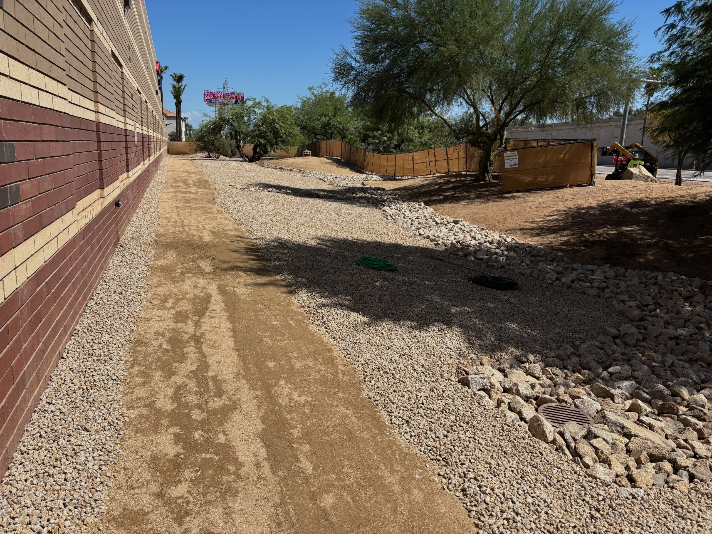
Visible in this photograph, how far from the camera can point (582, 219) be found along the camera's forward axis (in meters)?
15.8

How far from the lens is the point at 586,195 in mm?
17969

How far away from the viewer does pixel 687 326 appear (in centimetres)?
863

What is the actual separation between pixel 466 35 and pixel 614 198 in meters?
8.42

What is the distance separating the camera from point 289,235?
1150cm

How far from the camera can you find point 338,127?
201ft

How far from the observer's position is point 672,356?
722 centimetres

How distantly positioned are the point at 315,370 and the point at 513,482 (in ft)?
7.42

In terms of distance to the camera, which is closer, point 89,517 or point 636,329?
point 89,517

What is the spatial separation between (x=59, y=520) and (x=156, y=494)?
1.87 ft

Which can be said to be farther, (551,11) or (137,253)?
(551,11)

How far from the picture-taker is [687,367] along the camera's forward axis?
6.81 metres

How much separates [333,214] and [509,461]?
499 inches

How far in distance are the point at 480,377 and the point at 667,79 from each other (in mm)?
11634

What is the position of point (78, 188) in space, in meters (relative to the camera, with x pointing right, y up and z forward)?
(-3.10, 0.88, 5.69)

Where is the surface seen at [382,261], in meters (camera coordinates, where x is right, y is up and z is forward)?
(0.52, 0.12, 9.95)

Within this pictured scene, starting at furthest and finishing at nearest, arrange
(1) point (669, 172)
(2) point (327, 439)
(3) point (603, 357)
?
(1) point (669, 172)
(3) point (603, 357)
(2) point (327, 439)

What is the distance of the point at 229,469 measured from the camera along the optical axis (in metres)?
3.70

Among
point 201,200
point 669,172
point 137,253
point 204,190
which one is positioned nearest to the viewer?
point 137,253

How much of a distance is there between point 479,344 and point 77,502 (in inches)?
190

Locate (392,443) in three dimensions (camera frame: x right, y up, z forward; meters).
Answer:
(0.31, -1.49, 4.28)

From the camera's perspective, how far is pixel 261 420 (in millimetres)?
4340

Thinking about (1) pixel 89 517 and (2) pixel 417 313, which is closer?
(1) pixel 89 517
